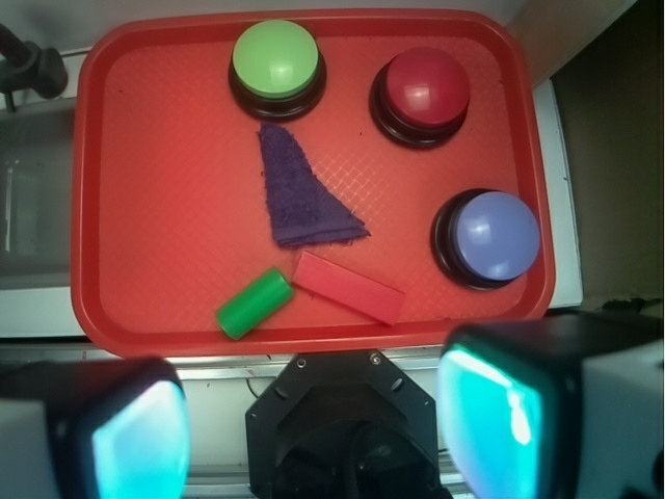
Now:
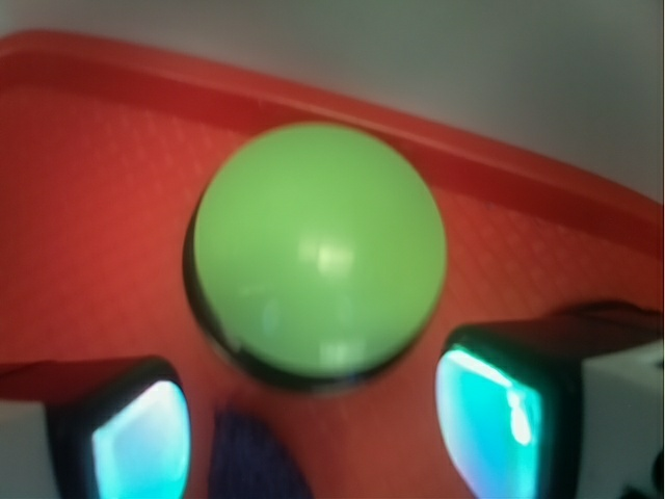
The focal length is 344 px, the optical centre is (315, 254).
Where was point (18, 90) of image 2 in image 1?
[132, 51]
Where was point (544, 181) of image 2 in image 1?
[365, 18]
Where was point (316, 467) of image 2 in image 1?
[300, 146]
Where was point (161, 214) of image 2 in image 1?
[215, 79]
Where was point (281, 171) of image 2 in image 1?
[256, 38]
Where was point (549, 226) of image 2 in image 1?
[377, 38]
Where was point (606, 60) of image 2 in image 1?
out of view
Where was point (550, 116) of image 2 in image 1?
out of view
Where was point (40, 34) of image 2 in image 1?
[135, 23]
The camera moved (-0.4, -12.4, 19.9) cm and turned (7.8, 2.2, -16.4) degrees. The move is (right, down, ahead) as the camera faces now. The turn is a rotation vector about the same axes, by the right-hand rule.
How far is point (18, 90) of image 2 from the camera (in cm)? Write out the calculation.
In image 1: (132, 51)
Lens distortion: too large to triangulate
Depth ≈ 13.2 cm
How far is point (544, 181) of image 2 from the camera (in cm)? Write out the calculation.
In image 1: (365, 18)
Lens distortion: too large to triangulate
Depth ≈ 12.9 cm
